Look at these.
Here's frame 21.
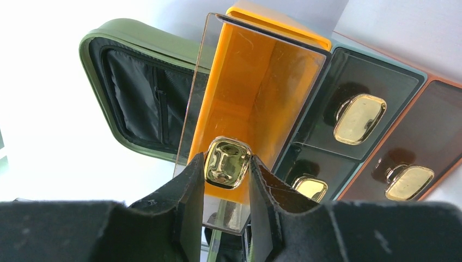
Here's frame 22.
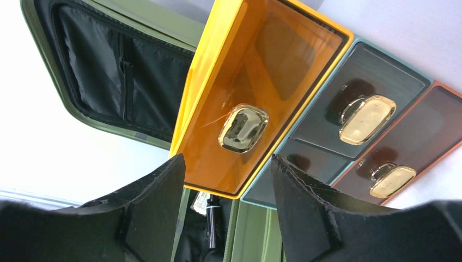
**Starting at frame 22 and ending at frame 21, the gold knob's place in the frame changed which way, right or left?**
Right

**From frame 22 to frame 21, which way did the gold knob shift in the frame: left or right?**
Right

